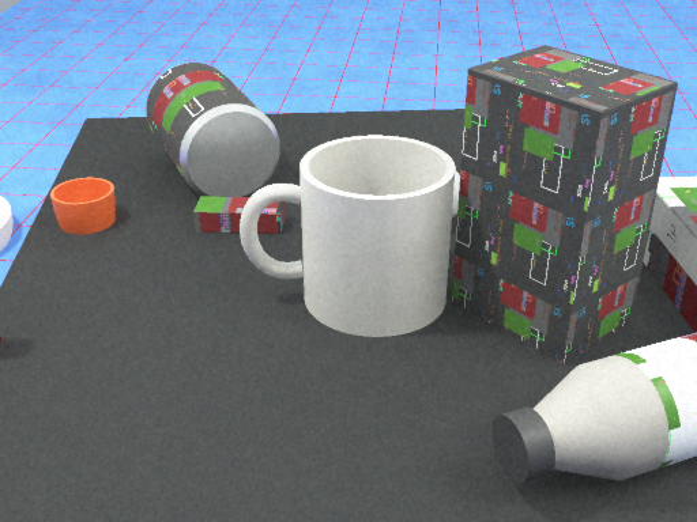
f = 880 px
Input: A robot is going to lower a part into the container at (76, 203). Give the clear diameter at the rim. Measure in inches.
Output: around 1.5in
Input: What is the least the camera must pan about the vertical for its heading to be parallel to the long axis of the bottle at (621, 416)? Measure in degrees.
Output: around 68 deg
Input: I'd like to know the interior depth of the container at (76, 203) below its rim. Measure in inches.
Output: around 0.8in
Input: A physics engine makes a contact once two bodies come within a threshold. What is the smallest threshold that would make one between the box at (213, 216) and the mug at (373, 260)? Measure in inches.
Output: around 2.2in
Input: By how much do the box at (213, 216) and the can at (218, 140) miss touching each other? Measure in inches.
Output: around 0.4in
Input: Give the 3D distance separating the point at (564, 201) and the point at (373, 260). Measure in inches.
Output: around 4.1in
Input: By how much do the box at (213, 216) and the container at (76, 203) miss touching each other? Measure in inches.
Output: around 2.3in
